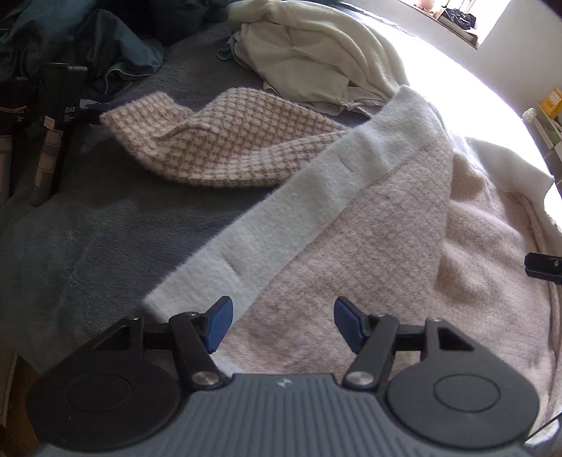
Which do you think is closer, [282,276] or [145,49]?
[282,276]

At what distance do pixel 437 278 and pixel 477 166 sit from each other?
14.68 inches

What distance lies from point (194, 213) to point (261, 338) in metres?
0.150

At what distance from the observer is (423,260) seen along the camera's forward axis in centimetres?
27.8

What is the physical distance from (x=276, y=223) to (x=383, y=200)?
13.5 centimetres

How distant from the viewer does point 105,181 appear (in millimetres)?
265

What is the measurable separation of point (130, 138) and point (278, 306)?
0.253 metres

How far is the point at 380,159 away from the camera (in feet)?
1.046

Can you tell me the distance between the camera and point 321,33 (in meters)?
0.387

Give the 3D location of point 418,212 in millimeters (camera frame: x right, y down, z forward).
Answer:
(171, -39, 301)

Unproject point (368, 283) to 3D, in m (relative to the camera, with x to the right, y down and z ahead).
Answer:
(0.087, 0.040, 0.253)

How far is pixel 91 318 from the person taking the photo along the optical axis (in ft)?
0.685

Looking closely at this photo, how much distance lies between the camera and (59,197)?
0.241 meters

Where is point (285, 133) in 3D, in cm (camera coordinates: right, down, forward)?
(0.4, -14.2, 31.9)

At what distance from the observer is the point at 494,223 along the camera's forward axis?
391 mm

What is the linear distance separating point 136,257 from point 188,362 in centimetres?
21.5

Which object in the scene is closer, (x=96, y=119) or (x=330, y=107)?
(x=96, y=119)

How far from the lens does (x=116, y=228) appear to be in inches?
9.77

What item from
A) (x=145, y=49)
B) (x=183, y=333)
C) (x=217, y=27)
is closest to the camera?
(x=183, y=333)

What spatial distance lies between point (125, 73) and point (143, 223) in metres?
0.313

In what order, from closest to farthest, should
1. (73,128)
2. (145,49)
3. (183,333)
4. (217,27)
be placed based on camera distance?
(183,333)
(73,128)
(145,49)
(217,27)

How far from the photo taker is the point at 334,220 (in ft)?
0.905
